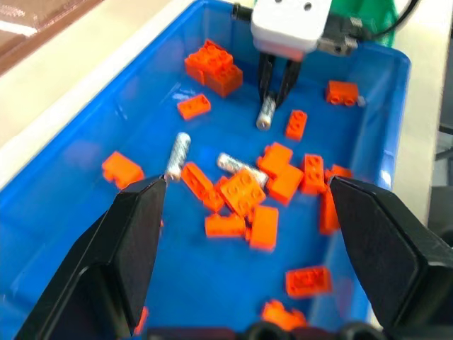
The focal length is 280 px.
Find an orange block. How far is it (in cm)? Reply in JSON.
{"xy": [120, 169], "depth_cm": 24.0}
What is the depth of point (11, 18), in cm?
36.2
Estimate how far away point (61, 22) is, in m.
0.371
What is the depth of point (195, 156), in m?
0.266
